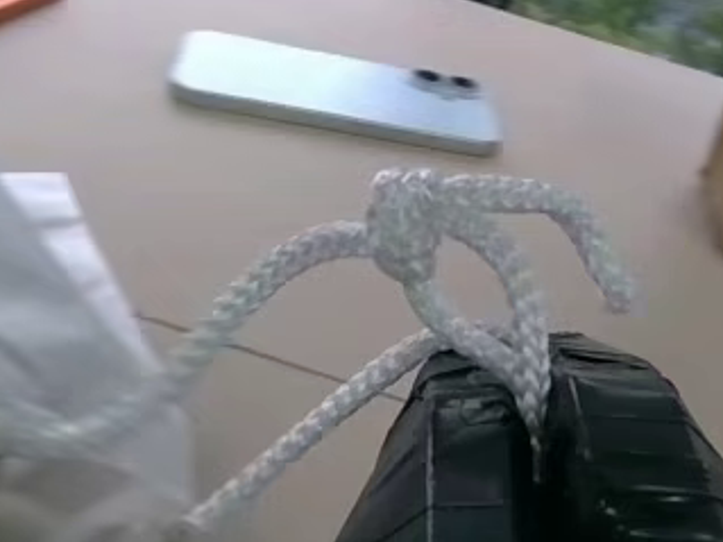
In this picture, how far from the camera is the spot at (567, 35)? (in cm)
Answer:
58.1 centimetres
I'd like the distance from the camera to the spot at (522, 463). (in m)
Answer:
0.072 metres
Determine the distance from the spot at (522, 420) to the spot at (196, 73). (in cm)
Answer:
32.5 centimetres
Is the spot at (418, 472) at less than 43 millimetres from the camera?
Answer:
no
